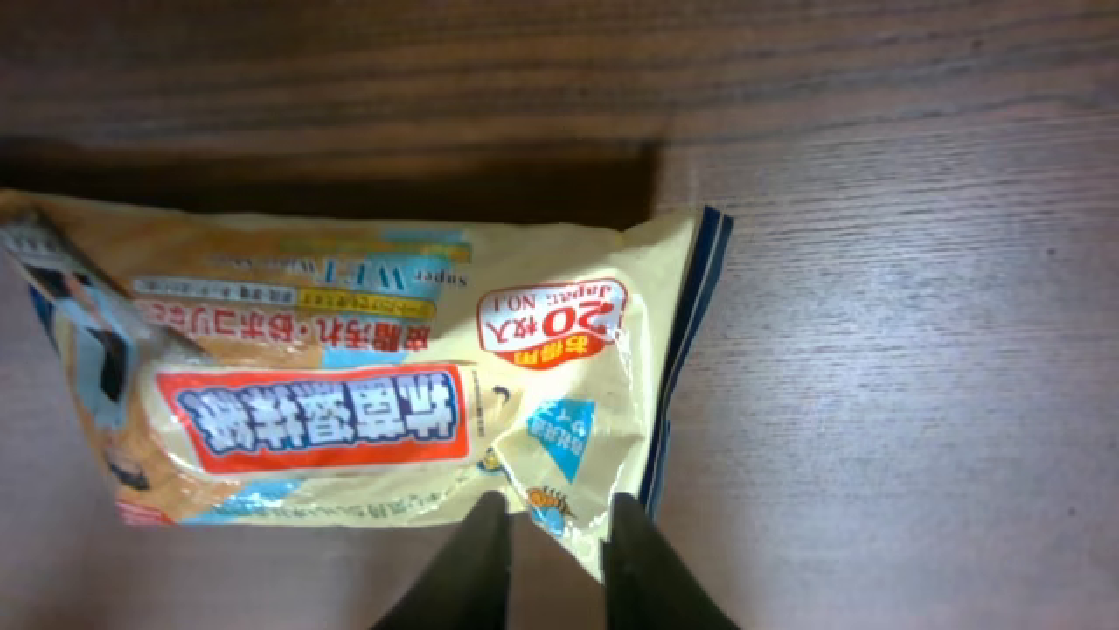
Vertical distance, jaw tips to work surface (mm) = 94
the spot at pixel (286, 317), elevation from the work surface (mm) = 34
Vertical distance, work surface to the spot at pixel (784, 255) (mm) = 0
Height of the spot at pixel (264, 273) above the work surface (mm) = 27
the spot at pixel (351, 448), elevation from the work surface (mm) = 42
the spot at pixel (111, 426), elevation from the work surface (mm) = 36
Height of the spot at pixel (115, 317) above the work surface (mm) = 29
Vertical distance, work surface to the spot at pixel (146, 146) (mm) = 0
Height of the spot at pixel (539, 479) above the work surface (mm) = 48
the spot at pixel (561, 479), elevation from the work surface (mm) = 49
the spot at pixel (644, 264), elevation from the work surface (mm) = 33
